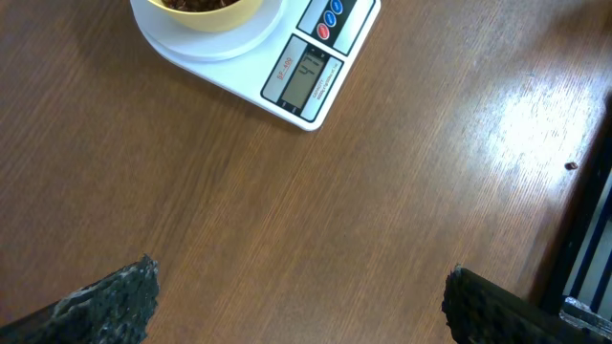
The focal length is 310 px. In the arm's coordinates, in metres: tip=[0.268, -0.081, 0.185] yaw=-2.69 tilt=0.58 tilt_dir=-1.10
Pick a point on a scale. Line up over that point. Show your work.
Scale: at (279, 61)
Where the gripper would land: (307, 233)
Gap right in the image ≈ -0.027 m
Gap up in the image ≈ 0.158 m
Image right, in the arm's axes = (cos(yaw), sin(yaw)) = (cos(-2.69), sin(-2.69)) = (-0.900, -0.436)
Image up, in the arm's axes = (-sin(yaw), cos(yaw)) = (0.436, -0.900)
Move = gap right × image right + gap up × image up = -0.027 × (-0.900, -0.436) + 0.158 × (0.436, -0.900) = (0.093, -0.130) m
New position = tip + move = (0.268, -0.081) + (0.093, -0.130) = (0.361, -0.211) m
Distance to move = √(0.093² + (-0.130)²) = 0.160 m
Lined up before moving (within 0.02 m)? 0.160 ≥ 0.02, so no
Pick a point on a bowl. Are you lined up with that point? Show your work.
Bowl: at (222, 19)
Where the gripper would land: (307, 233)
Gap right in the image ≈ -0.067 m
Gap up in the image ≈ 0.167 m
Image right, in the arm's axes = (cos(yaw), sin(yaw)) = (cos(-2.69), sin(-2.69)) = (-0.900, -0.436)
Image up, in the arm's axes = (-sin(yaw), cos(yaw)) = (0.436, -0.900)
Move = gap right × image right + gap up × image up = -0.067 × (-0.900, -0.436) + 0.167 × (0.436, -0.900) = (0.133, -0.121) m
New position = tip + move = (0.268, -0.081) + (0.133, -0.121) = (0.401, -0.202) m
Distance to move = √(0.133² + (-0.121)²) = 0.180 m
Lined up (within 0.02 m)? 0.180 ≥ 0.02, so no
